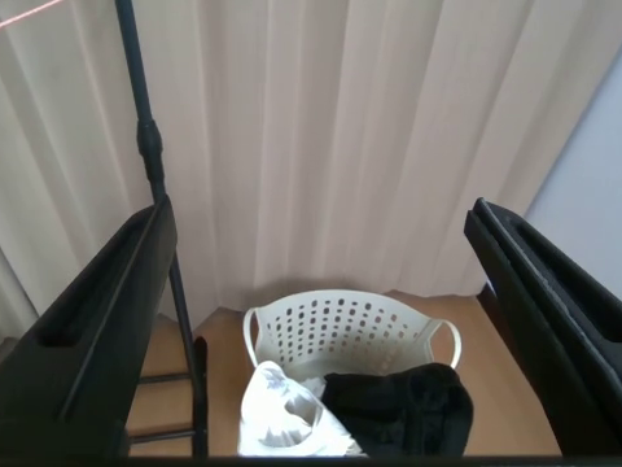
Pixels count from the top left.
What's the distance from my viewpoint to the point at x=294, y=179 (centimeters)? I'd say 104.2 cm.
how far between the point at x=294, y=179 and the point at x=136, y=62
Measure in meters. roughly 0.559 m
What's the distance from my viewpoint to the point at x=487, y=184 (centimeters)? 117.8 cm or so.
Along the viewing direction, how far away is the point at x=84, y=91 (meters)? Roughly 0.799 m.
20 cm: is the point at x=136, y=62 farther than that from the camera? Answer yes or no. yes
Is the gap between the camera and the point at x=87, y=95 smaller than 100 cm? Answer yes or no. yes
